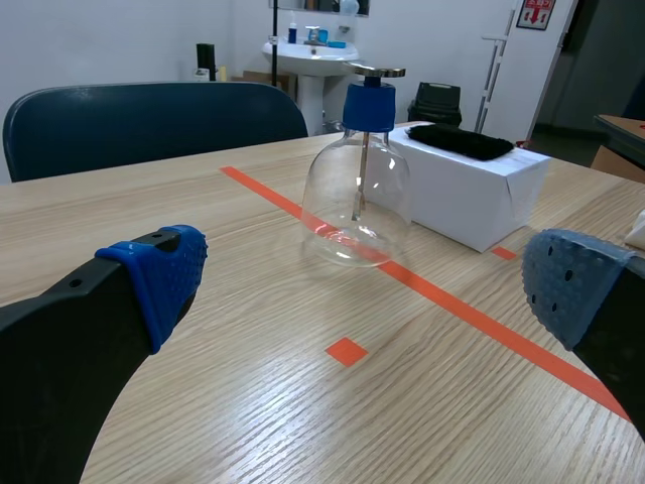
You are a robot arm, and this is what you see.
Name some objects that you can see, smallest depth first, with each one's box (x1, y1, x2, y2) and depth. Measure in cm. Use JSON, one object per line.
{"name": "clear glass bottle", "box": [301, 67, 411, 267], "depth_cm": 30.3}
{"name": "white box", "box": [390, 127, 550, 252], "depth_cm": 36.3}
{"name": "black brush", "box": [407, 124, 514, 161], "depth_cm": 38.8}
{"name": "dark blue chair", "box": [3, 83, 307, 182], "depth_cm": 46.5}
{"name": "cardboard box", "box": [591, 146, 645, 184], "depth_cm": 103.9}
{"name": "white sink", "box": [262, 38, 360, 136], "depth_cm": 205.5}
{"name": "blue bottle", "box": [288, 11, 297, 44], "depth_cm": 218.1}
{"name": "silver faucet", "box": [304, 26, 326, 46], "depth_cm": 221.7}
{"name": "cardboard box", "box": [231, 71, 291, 95], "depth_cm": 226.7}

